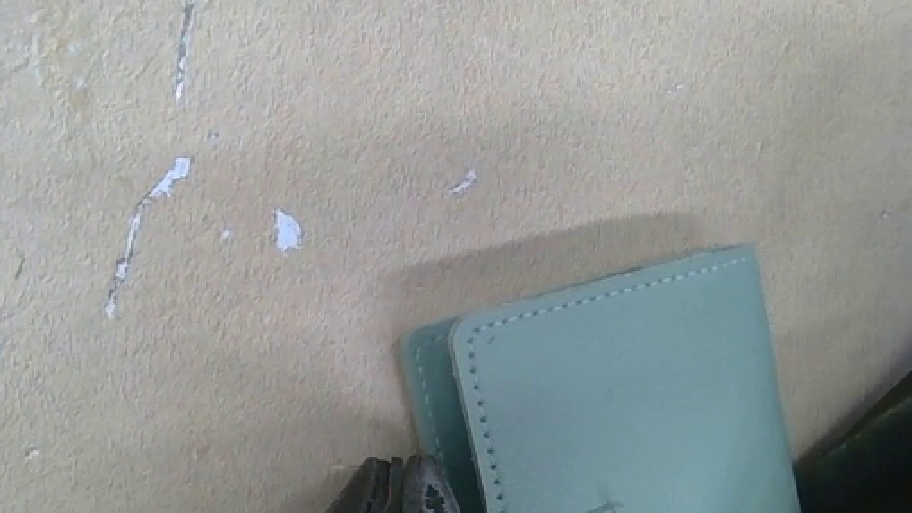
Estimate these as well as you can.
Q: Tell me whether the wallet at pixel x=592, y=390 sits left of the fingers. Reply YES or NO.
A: NO
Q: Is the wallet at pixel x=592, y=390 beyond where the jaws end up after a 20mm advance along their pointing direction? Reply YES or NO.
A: NO
